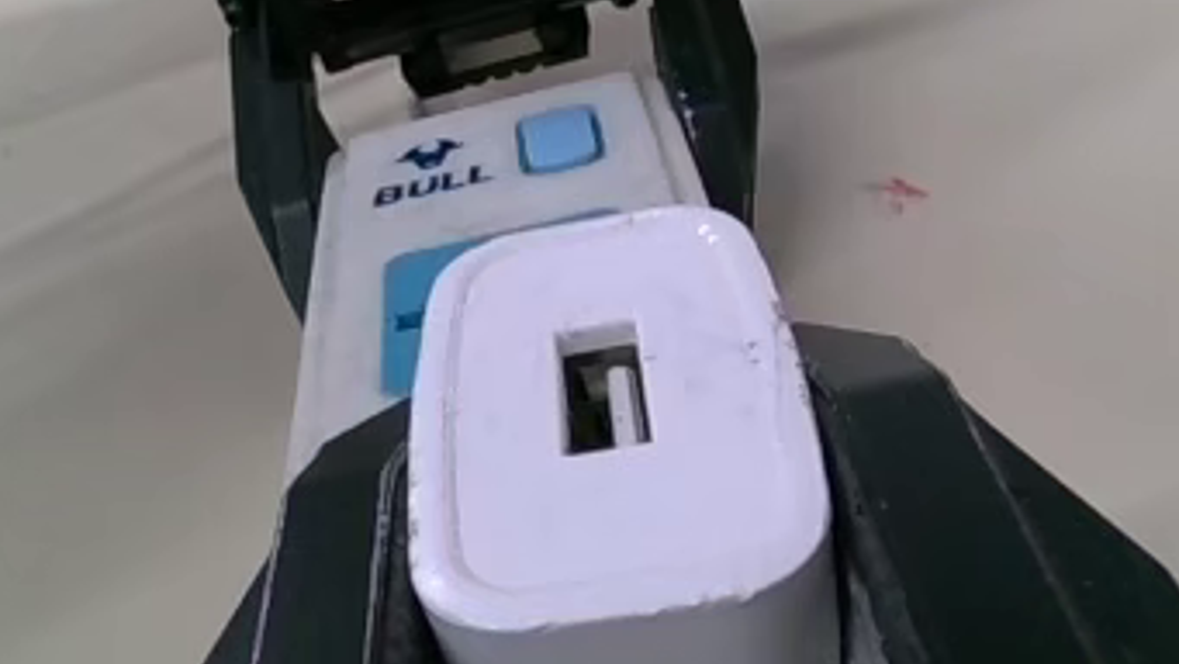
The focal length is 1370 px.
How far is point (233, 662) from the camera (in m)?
0.069
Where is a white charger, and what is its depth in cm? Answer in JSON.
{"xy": [624, 513], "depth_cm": 7.3}
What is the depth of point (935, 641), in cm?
6.2
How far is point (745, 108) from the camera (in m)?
0.209
